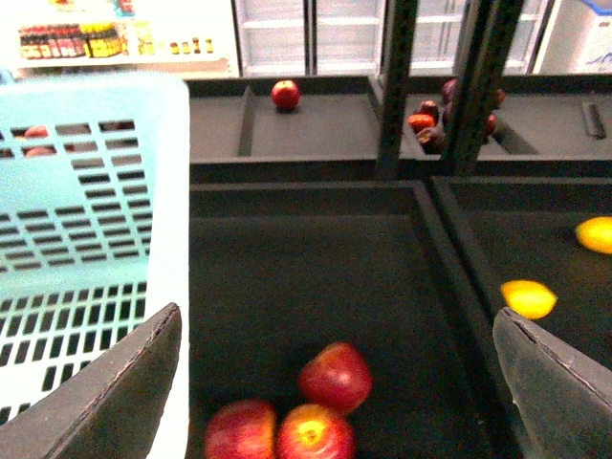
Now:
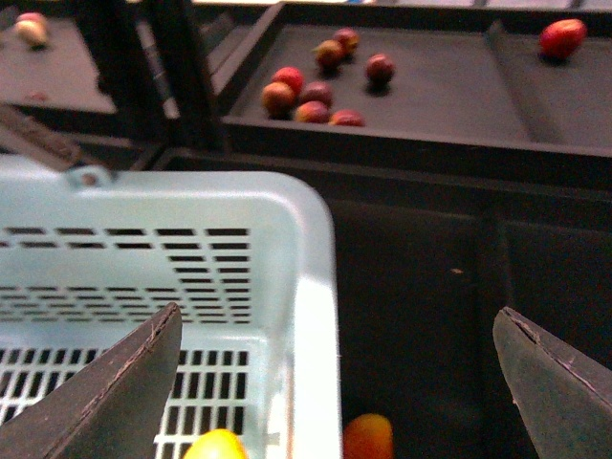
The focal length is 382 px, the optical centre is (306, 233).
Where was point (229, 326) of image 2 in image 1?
[140, 260]
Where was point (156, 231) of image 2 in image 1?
[56, 129]
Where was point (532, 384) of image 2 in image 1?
on the gripper
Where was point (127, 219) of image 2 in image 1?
[28, 115]
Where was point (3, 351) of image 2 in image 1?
out of view
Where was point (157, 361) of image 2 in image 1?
on the gripper
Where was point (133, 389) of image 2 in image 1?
on the gripper
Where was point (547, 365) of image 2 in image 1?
on the gripper
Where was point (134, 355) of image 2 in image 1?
on the gripper
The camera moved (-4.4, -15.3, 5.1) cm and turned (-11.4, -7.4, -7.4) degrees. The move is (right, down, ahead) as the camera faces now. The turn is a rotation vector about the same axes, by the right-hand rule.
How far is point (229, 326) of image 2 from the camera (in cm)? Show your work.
Match in image 1: (140, 260)
Lens distortion: small
With the camera's turn undone = (140, 260) rotated by (11.4, 7.4, 7.4) degrees = (197, 166)
Shift in y = 166 − 326 = -160 px
Pixels from centre = 166 − 233 = -67 px
Depth = (focal length × move down − pixels from centre × move ahead) ÷ shift = (382 × (-15.3) − (-67) × 5.1) ÷ (-160) = (-5844.6 − (-341.7)) ÷ (-160) = -5502.9 ÷ (-160) = 34.4 cm
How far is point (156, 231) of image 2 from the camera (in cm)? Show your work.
Match in image 1: (56, 129)
Lens distortion: small
With the camera's turn undone = (56, 129) rotated by (11.4, 7.4, 7.4) degrees = (124, 23)
Shift in y = 23 − 231 = -208 px
Pixels from centre = 23 − 233 = -210 px
Depth = (focal length × move down − pixels from centre × move ahead) ÷ shift = (382 × (-15.3) − (-210) × 5.1) ÷ (-208) = (-5844.6 − (-1071)) ÷ (-208) = -4773.6 ÷ (-208) = 23.0 cm
